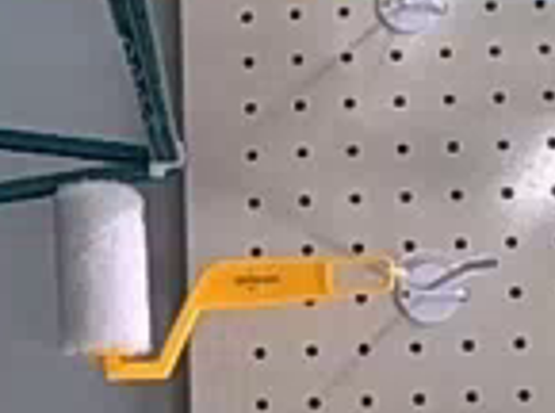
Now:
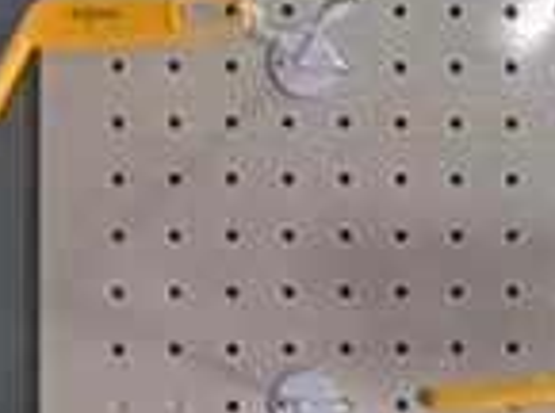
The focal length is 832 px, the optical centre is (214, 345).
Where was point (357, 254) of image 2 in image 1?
out of view
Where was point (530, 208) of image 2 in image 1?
out of view
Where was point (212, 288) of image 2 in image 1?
out of view
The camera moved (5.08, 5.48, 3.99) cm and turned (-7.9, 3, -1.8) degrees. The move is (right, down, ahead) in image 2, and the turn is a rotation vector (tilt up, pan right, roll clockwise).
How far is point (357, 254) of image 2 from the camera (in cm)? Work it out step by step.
In image 1: out of view, so can't triangulate
Estimated depth ≈ 42.4 cm
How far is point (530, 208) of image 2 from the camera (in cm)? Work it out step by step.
In image 1: out of view, so can't triangulate
Estimated depth ≈ 42.6 cm
